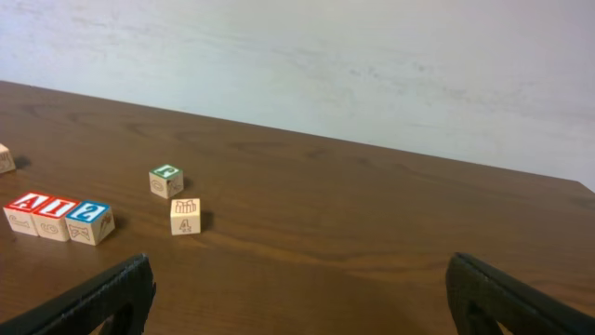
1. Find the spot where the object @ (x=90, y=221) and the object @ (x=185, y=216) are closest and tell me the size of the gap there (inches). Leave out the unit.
2.3
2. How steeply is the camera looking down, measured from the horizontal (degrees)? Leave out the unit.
30
